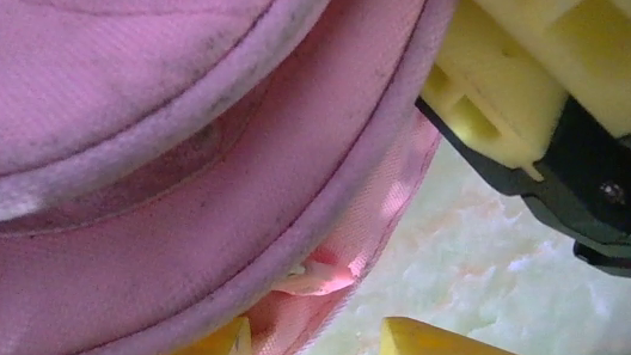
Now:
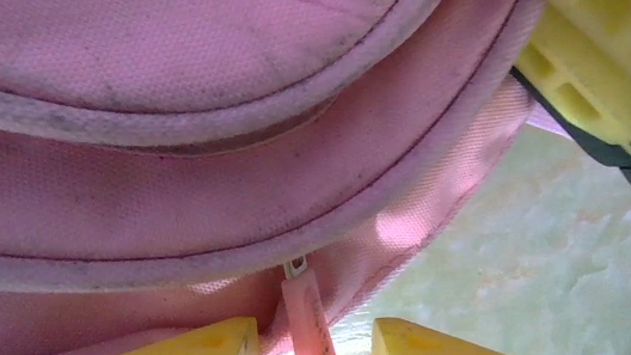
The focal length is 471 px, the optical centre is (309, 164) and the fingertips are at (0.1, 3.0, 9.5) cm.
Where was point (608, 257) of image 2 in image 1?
[497, 310]
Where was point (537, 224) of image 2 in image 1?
[417, 281]
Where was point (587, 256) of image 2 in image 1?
[474, 310]
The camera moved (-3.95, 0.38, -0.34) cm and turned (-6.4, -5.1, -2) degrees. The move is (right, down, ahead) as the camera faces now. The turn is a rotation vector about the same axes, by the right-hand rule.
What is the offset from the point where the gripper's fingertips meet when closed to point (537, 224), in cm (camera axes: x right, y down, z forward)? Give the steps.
In image 1: (417, 281)
Lens distortion: small
With the camera's turn undone = (417, 281) rotated by (6.4, 5.1, 2) degrees = (456, 233)
Parallax in x = 456 - 537 = -81 px
Pixels from centre = 456 - 309 = 147 px
Depth = (focal length · move right - pixels from centre · move ahead) / parallax = (471 · (-3.95) - 147 · (-0.34)) / (-81) = (-1860.45 - (-49.98)) / (-81) = -1810.47 / (-81) = 22.4 cm
Right of the camera = (x - centre x) · depth / focal length = (537 - 309) · 22.4 / 471 = 10.8 cm
Down from the camera = (y - centre y) · depth / focal length = (224 - 164) · 22.4 / 471 = 2.9 cm
From the fingertips = (right, down, depth) - fingertips = (10.8, 2.9, 22.4) - (0.1, 3.0, 9.5) = (10.7, -0.1, 12.9) cm
Between the fingers? no
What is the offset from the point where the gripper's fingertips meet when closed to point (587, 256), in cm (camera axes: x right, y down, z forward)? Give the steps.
In image 1: (474, 310)
Lens distortion: small
With the camera's turn undone = (474, 310) rotated by (6.4, 5.1, 2) degrees = (513, 264)
Parallax in x = 513 - 587 = -74 px
Pixels from centre = 513 - 309 = 204 px
Depth = (focal length · move right - pixels from centre · move ahead) / parallax = (471 · (-3.95) - 204 · (-0.34)) / (-74) = (-1860.45 - (-69.36)) / (-74) = -1791.09 / (-74) = 24.2 cm
Right of the camera = (x - centre x) · depth / focal length = (587 - 309) · 24.2 / 471 = 14.3 cm
Down from the camera = (y - centre y) · depth / focal length = (256 - 164) · 24.2 / 471 = 4.7 cm
From the fingertips = (right, down, depth) - fingertips = (14.3, 4.7, 24.2) - (0.1, 3.0, 9.5) = (14.2, 1.7, 14.7) cm
Between the fingers? no
